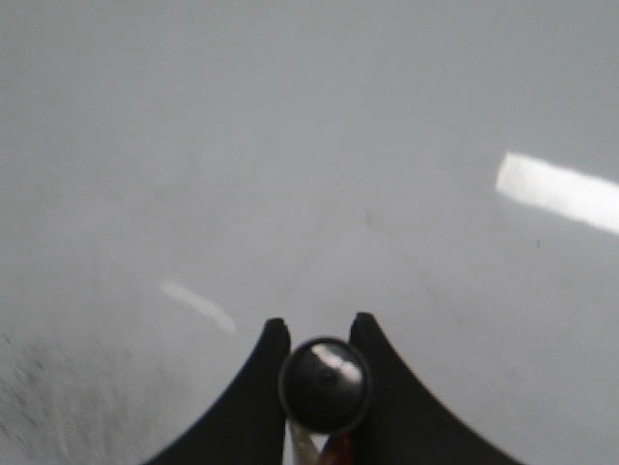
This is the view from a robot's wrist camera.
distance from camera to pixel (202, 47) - 352 millimetres
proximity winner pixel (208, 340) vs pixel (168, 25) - pixel (208, 340)
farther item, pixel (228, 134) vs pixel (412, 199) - pixel (228, 134)
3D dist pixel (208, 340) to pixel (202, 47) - 212 millimetres
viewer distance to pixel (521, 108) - 263 millimetres
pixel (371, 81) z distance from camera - 299 millimetres
